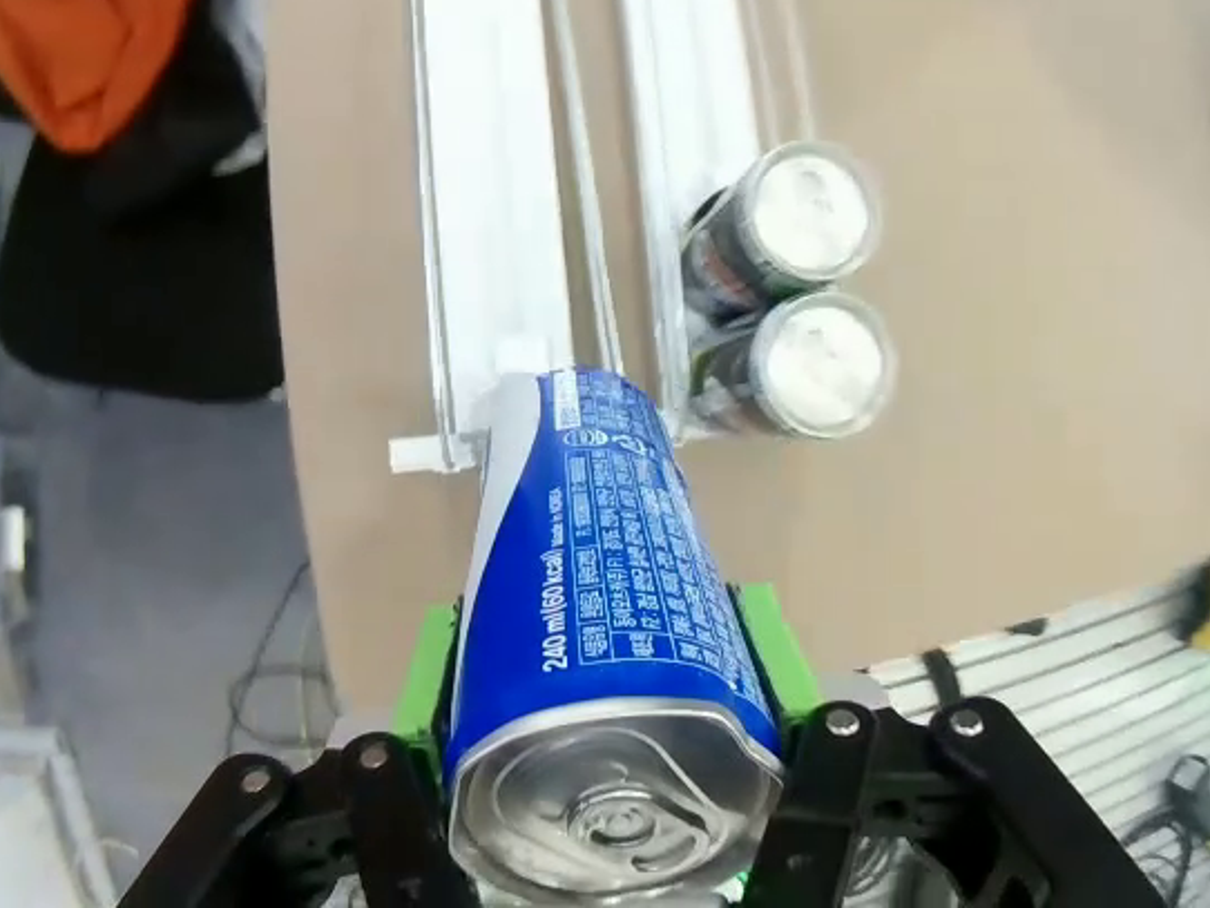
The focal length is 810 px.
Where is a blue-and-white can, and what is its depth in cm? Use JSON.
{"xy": [615, 739], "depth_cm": 9.6}
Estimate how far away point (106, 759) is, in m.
1.244
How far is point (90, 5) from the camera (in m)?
0.724
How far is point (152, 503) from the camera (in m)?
1.281
